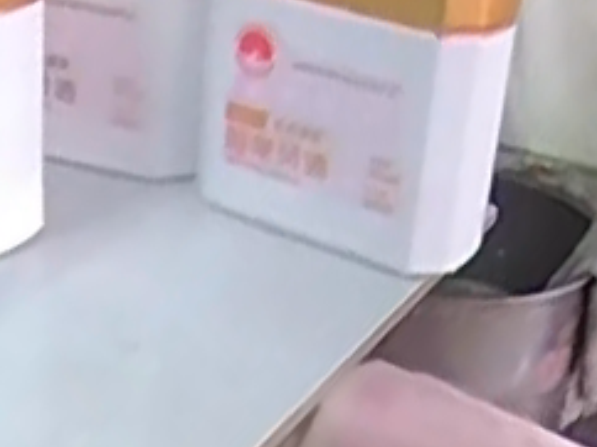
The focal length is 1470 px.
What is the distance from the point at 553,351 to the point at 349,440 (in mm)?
99

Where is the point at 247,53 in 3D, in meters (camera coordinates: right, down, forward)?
(-0.018, -0.062, 0.533)

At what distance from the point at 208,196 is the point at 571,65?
385 millimetres

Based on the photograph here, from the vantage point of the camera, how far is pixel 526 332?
622 mm

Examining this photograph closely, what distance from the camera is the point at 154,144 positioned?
0.571 meters

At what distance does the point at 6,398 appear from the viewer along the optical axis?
55.5 centimetres

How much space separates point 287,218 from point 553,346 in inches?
5.81

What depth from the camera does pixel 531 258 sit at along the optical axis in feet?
2.335

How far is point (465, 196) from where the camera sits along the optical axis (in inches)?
20.40

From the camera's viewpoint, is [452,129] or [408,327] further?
[408,327]

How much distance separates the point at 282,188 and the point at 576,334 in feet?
0.523

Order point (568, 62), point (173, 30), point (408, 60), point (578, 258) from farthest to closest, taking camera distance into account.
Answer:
point (568, 62)
point (578, 258)
point (173, 30)
point (408, 60)

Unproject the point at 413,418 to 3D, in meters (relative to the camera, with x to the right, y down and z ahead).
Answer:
(0.047, 0.079, 0.598)

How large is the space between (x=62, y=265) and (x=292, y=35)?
11.9 cm

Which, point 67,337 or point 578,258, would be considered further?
point 578,258

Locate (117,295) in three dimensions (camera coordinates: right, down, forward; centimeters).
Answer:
(-6.6, 2.6, 53.5)

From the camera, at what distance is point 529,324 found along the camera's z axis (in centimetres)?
62.0

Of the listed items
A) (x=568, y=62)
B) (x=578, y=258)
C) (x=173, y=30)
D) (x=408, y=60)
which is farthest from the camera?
(x=568, y=62)

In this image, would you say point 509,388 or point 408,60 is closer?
point 408,60

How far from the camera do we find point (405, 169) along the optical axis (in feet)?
1.680

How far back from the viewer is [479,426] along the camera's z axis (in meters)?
0.604

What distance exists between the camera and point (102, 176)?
58.2 cm
